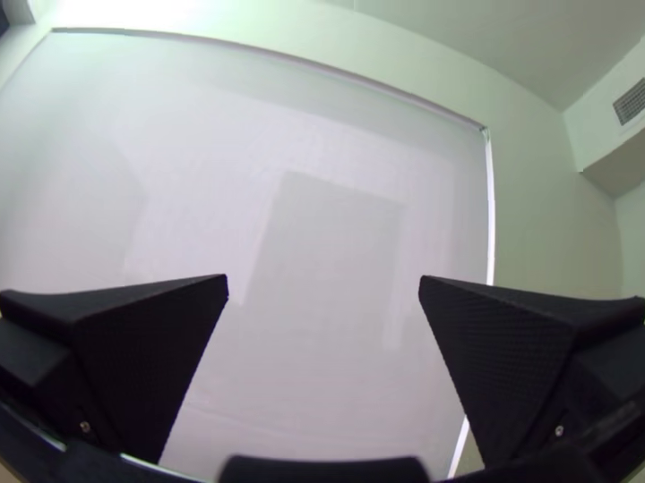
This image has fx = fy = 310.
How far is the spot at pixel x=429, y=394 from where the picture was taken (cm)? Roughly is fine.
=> 66
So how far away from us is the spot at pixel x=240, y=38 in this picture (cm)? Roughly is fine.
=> 80
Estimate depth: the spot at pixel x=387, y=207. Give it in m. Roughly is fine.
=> 0.76
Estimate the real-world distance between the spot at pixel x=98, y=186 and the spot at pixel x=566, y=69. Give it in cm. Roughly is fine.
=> 175
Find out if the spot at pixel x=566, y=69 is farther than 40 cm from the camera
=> yep
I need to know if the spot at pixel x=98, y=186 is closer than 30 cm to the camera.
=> nope
